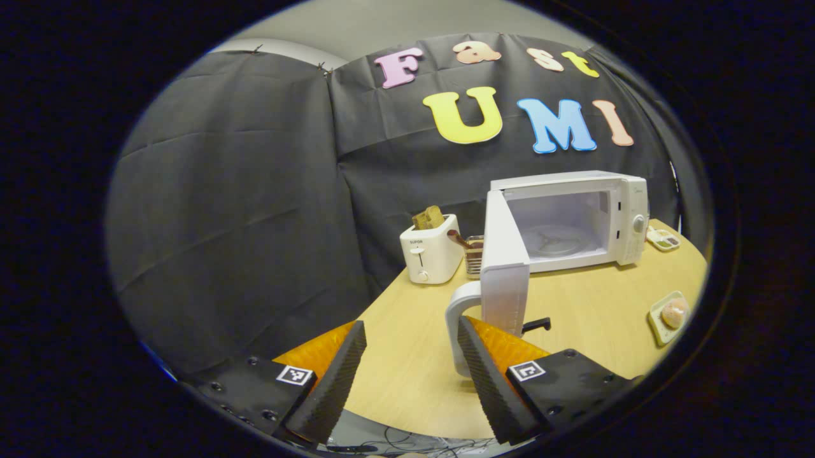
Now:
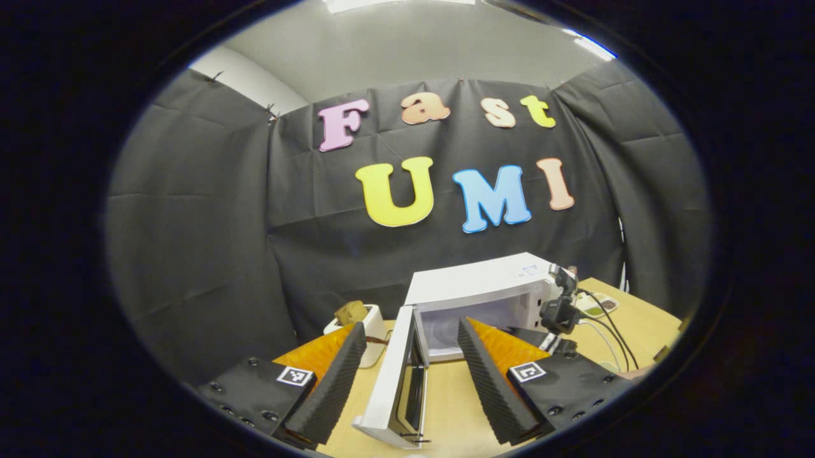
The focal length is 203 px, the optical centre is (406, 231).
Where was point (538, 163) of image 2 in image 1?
[594, 102]
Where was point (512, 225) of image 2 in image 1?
[580, 152]
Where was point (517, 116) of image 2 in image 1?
[563, 64]
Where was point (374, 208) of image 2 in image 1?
[444, 127]
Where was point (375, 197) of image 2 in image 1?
[445, 118]
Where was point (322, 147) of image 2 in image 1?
[385, 85]
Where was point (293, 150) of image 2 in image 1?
[355, 91]
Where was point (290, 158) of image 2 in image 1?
[353, 97]
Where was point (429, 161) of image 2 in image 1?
[492, 90]
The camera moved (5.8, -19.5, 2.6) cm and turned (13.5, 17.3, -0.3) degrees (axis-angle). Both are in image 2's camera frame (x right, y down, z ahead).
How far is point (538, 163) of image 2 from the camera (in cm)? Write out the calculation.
Match in image 1: (594, 102)
Lens distortion: too large to triangulate
Estimated depth ≈ 85.6 cm
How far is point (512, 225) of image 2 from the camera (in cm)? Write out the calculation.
Match in image 1: (580, 152)
Lens distortion: too large to triangulate
Estimated depth ≈ 85.8 cm
